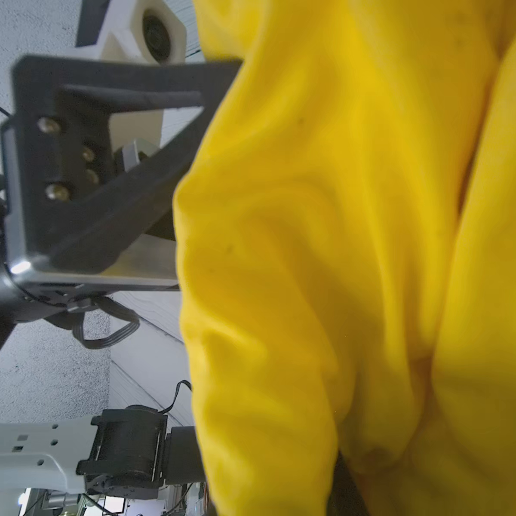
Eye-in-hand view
the fabric near (440, 207) from gripper fingertips (inches) = 3.0
